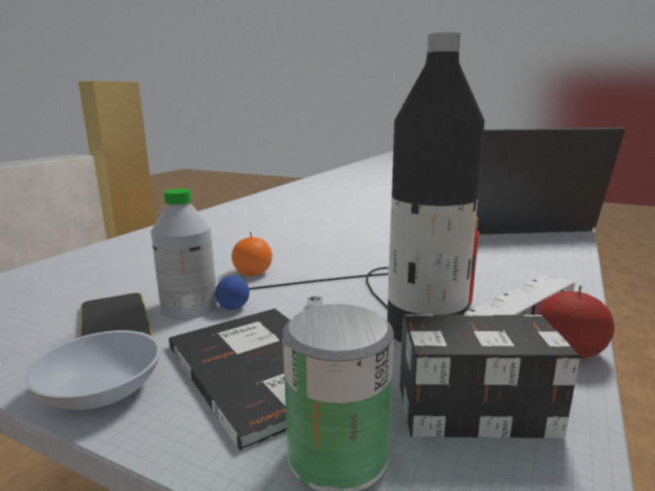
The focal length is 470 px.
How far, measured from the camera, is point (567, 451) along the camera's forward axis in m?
0.35

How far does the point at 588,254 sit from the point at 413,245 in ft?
1.56

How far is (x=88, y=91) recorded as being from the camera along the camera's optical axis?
5.798ft

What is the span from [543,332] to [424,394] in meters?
0.11

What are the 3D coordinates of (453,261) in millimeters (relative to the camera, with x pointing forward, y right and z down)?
(466, 126, 16)

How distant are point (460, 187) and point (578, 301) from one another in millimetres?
162

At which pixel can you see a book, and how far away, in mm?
[240, 373], 432 mm

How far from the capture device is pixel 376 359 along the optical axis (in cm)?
28.7

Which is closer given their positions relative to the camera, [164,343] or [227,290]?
[164,343]

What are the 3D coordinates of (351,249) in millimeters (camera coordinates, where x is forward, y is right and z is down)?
(817, 42, 6)

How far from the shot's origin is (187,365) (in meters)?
0.45

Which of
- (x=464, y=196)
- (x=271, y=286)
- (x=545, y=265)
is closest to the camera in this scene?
(x=464, y=196)

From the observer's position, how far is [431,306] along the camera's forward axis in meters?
0.48

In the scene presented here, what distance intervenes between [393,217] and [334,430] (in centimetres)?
24.9

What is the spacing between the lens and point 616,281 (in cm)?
247.9

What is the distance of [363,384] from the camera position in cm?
28.7

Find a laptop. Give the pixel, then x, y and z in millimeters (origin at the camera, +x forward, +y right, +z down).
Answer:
[544,178], at (853, 398, -122)

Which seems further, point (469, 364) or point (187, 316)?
point (187, 316)

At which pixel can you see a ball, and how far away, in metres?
(232, 292), 0.564 metres

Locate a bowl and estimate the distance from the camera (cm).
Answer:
(93,369), 45.1 cm

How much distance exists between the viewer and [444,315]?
0.40 meters
